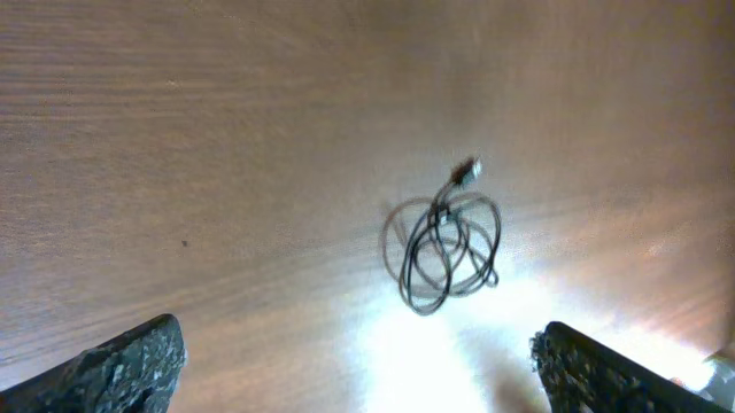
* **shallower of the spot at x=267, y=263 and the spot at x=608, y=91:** the spot at x=267, y=263
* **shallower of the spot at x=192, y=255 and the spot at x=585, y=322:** the spot at x=192, y=255
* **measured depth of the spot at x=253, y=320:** 33.2 centimeters
